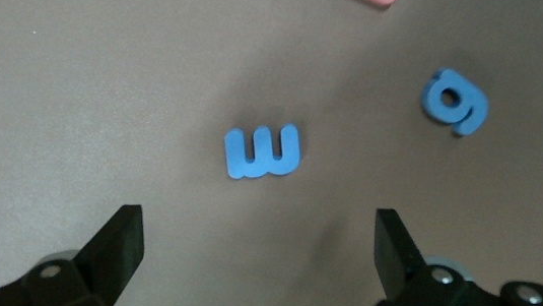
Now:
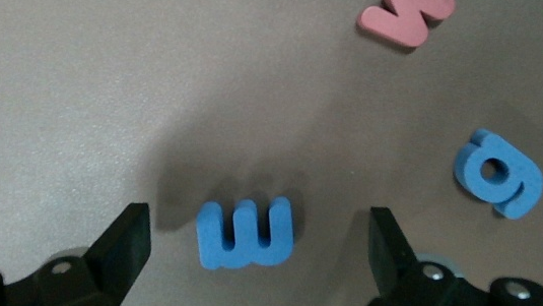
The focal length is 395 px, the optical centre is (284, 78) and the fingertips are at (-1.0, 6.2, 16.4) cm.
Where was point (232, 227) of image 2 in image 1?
[252, 145]
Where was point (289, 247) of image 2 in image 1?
[297, 160]
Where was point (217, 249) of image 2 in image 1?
[241, 162]
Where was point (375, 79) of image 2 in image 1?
[359, 31]
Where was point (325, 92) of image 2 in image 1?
[321, 41]
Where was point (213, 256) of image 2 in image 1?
[238, 168]
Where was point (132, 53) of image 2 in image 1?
[172, 13]
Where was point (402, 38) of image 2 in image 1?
out of view
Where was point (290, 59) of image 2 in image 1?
[294, 16]
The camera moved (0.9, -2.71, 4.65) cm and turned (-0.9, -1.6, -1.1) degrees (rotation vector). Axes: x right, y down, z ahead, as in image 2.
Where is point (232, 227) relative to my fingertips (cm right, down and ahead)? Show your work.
Match in image 1: (252, 145)
Lens distortion: small
With the camera's turn undone = (252, 145) rotated by (0.9, 1.6, 1.1) degrees = (262, 138)
Disparity in y = 138 - 227 = -89 px
Pixels from centre = 138 - 78 = 60 px
Depth = (focal length * move down - pixels from centre * move ahead) / disparity = (395 * (-2.71) - 60 * 4.65) / (-89) = (-1070.45 - 279) / (-89) = -1349.45 / (-89) = 15.2 cm
Right of the camera = (x - centre x) * depth / focal length = (232 - 284) * 15.2 / 395 = -2.0 cm
Down from the camera = (y - centre y) * depth / focal length = (227 - 78) * 15.2 / 395 = 5.7 cm
Offset = (right, down, depth) - fingertips = (-2.0, 5.7, 15.2) - (-1.0, 6.2, 16.4) = (-1.0, -0.5, -1.2) cm
Between the fingers? yes
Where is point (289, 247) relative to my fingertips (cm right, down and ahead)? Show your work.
Match in image 1: (297, 160)
Lens distortion: small
With the camera's turn undone = (297, 160) rotated by (0.9, 1.6, 1.1) degrees = (306, 154)
Disparity in y = 154 - 247 = -93 px
Pixels from centre = 154 - 78 = 76 px
Depth = (focal length * move down - pixels from centre * move ahead) / disparity = (395 * (-2.71) - 76 * 4.65) / (-93) = (-1070.45 - 353.4) / (-93) = -1423.85 / (-93) = 15.3 cm
Right of the camera = (x - centre x) * depth / focal length = (289 - 284) * 15.3 / 395 = 0.2 cm
Down from the camera = (y - centre y) * depth / focal length = (247 - 78) * 15.3 / 395 = 6.5 cm
Offset = (right, down, depth) - fingertips = (0.2, 6.5, 15.3) - (-1.0, 6.2, 16.4) = (1.2, 0.3, -1.1) cm
Between the fingers? yes
